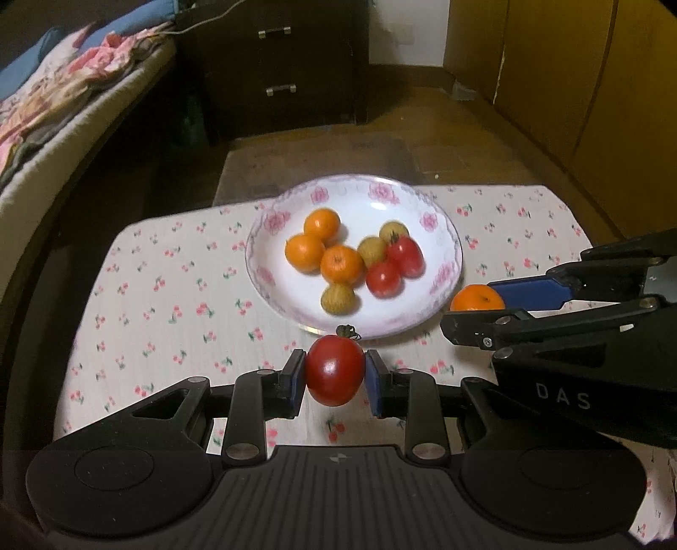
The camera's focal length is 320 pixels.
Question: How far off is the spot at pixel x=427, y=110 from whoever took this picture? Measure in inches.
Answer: Approximately 42.1 inches

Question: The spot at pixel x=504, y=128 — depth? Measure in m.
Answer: Approximately 0.888 metres

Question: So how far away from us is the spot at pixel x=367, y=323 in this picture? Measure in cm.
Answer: Approximately 24.3 centimetres

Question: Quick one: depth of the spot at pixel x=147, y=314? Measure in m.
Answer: Approximately 0.261 metres

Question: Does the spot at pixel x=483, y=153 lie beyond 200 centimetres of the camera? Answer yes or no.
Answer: No

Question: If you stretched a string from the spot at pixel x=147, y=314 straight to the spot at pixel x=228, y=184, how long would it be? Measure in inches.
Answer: Approximately 8.3 inches

